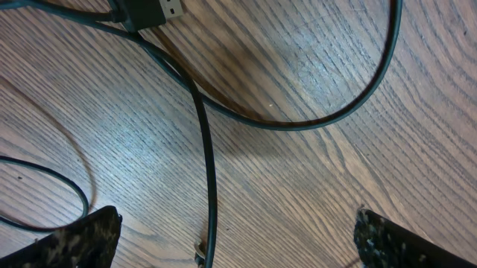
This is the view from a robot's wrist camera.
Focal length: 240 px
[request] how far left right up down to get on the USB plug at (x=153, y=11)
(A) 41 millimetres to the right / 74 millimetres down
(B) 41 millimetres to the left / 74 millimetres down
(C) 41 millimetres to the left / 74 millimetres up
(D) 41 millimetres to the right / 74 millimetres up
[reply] C
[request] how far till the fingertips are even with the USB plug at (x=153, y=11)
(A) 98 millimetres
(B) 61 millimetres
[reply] B
